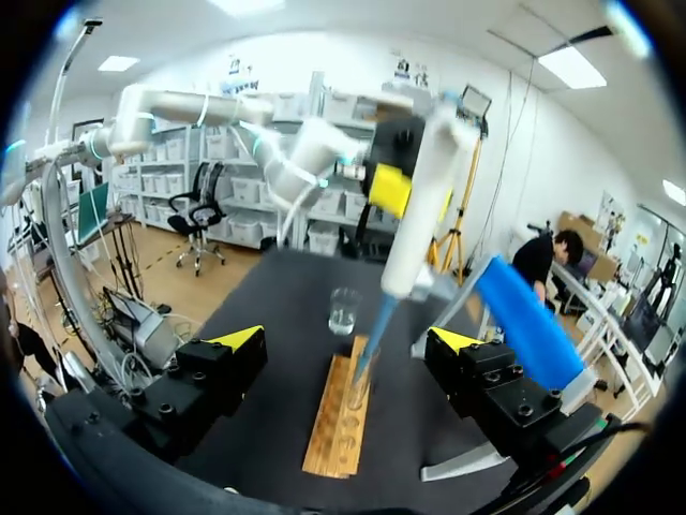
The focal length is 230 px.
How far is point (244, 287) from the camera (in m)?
0.579
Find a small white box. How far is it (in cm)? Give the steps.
Location: (356, 201)
Edges: (355, 192), (355, 219)
Size in the image = 219 - 192 = 27 px
True size: about 22.9 cm
Distance = focal length * true size / size in the image = 230 * 22.9 / 27 = 195.1 cm
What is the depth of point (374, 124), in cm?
157.9
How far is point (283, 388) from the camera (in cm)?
33.9
